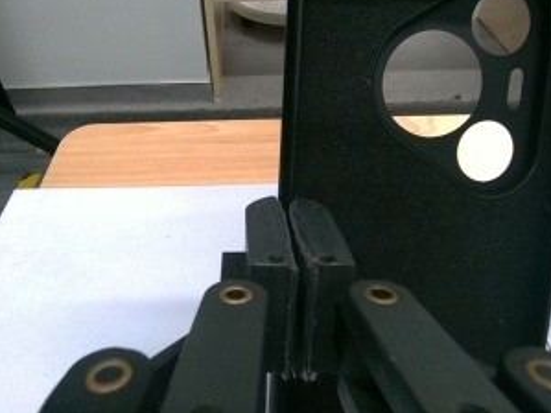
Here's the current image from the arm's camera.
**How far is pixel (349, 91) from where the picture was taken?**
about 9.8cm

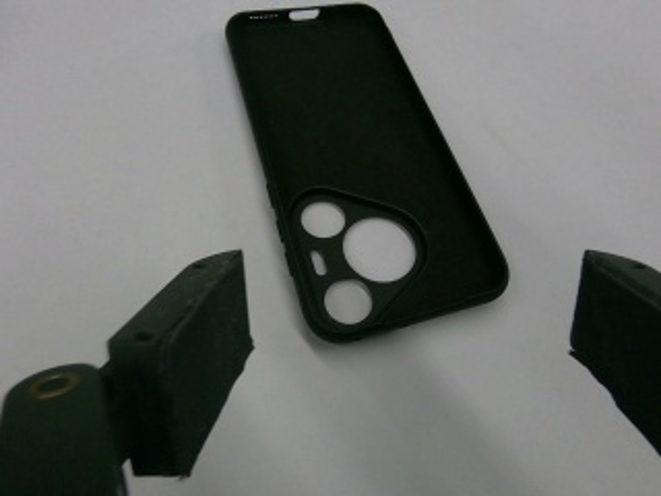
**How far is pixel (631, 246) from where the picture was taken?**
about 19.0cm

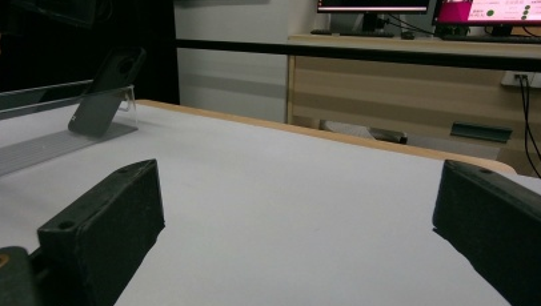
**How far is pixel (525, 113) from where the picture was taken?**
about 113.9cm

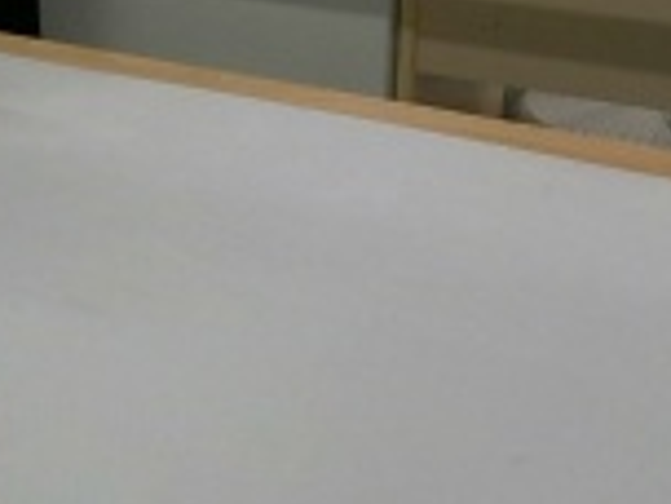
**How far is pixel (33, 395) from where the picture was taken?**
about 27.8cm

